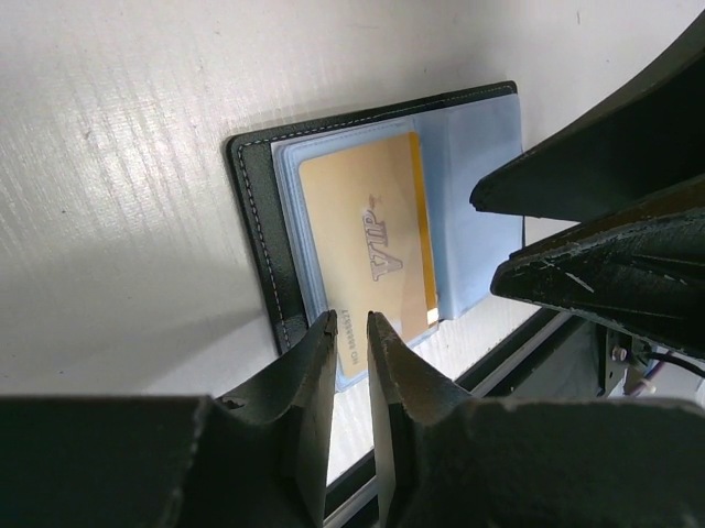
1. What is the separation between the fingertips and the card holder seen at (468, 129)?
~0.096 meters
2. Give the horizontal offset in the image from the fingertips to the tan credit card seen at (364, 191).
0.005 meters right
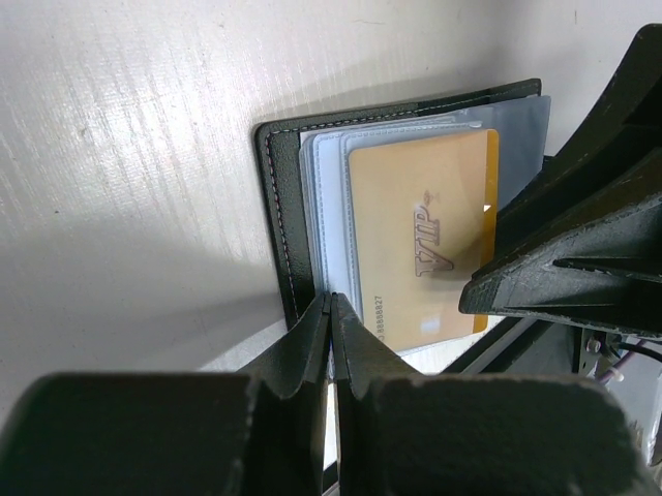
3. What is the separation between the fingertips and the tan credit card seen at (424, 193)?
~0.051 meters
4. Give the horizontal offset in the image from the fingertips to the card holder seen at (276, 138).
0.015 meters left
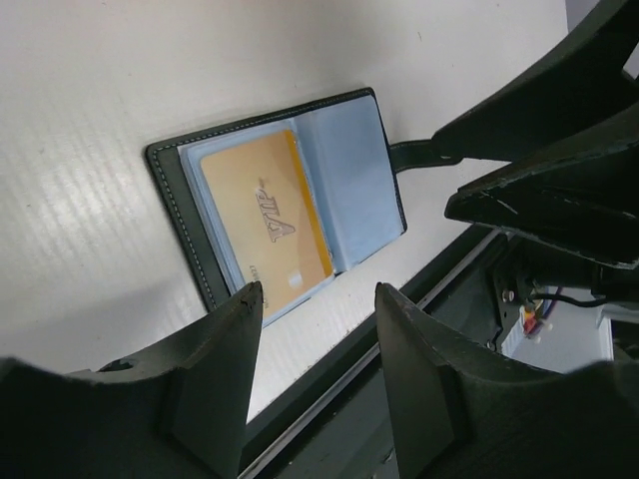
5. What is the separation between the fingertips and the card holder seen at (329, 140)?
~0.101 meters
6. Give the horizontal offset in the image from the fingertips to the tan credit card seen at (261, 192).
0.028 meters left
